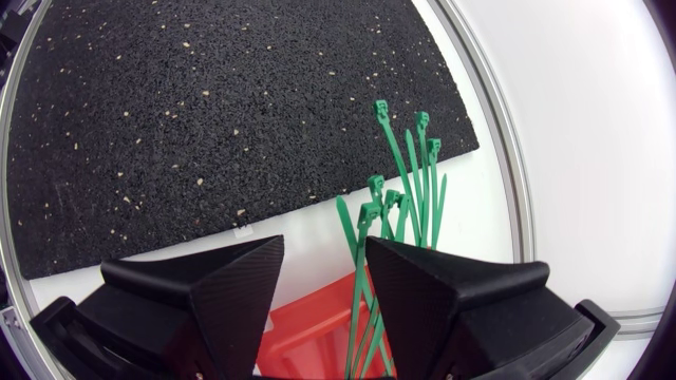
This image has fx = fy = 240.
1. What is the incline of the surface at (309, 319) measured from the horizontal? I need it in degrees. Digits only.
58
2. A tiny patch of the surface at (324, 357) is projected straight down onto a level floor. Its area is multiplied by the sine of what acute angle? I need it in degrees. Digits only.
88
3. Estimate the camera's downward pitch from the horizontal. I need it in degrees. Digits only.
65
